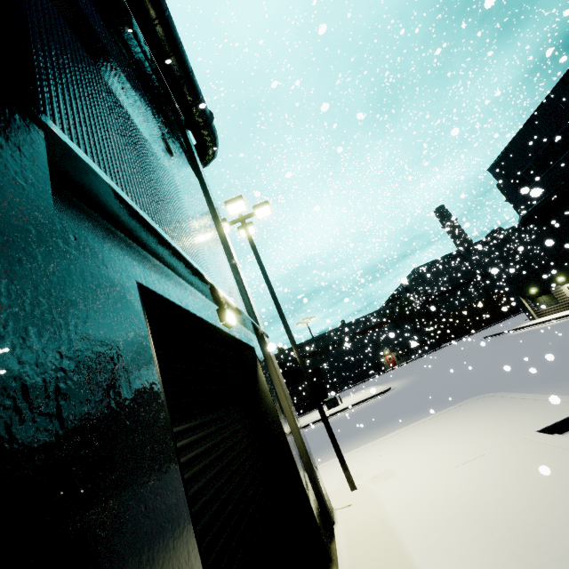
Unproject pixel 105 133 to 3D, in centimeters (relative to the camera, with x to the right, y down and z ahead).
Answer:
(-200, -168, 317)

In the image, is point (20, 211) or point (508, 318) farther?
point (508, 318)

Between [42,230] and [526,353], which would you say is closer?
[42,230]

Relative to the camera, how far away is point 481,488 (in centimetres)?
561

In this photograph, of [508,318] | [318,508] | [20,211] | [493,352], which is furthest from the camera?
[508,318]

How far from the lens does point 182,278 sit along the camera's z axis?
370 cm

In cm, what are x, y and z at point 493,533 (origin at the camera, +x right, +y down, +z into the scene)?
(321, 382, 436)

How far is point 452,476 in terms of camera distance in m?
6.53

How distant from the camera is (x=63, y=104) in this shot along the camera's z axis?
8.14 ft

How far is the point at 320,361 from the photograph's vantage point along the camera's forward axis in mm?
55094

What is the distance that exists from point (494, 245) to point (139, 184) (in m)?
72.3

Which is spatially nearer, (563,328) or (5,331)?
(5,331)

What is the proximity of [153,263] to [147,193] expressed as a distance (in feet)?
4.39

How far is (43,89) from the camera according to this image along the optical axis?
7.38 feet

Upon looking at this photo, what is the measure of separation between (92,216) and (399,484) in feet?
28.5

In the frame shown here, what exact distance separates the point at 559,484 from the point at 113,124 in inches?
344

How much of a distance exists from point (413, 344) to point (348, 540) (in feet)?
13.9

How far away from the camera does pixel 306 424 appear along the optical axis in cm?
2616

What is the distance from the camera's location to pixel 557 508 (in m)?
4.32

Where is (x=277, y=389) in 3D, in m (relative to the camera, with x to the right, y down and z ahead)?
(-0.18, 2.85, 7.71)

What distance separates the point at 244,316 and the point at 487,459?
653cm

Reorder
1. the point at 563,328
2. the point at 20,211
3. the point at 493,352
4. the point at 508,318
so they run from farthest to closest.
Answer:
the point at 508,318 → the point at 493,352 → the point at 563,328 → the point at 20,211

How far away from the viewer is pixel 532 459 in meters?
5.85
